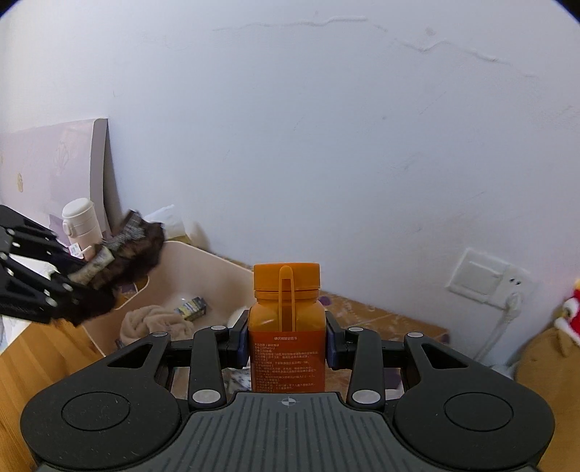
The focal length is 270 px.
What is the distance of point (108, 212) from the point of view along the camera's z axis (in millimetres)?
615

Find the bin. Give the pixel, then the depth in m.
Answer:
(203, 269), 0.381 m

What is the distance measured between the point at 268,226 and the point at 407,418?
0.429m

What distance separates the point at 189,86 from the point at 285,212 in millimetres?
273

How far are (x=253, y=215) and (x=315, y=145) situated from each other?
165 millimetres

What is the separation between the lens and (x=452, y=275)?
385 mm

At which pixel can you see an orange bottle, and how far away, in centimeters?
(286, 327), 10.8 centimeters

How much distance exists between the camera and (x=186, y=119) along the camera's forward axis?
396mm

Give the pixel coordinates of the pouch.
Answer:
(127, 251)

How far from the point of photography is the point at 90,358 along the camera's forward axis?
30.4cm

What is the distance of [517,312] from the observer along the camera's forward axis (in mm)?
348

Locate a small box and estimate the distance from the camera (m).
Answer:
(192, 307), 0.396 m

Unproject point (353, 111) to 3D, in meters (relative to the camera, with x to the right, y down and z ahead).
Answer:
(0.079, -0.189, 0.320)

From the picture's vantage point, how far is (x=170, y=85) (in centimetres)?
36.1

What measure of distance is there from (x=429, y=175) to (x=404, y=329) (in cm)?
26.8

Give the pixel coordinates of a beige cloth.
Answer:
[156,323]

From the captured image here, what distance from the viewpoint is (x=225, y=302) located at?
1.291 feet

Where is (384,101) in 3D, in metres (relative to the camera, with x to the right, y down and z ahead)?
(0.118, -0.197, 0.299)

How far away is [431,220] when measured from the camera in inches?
14.15

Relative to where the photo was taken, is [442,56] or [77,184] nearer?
[442,56]

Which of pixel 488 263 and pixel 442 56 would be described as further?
pixel 488 263
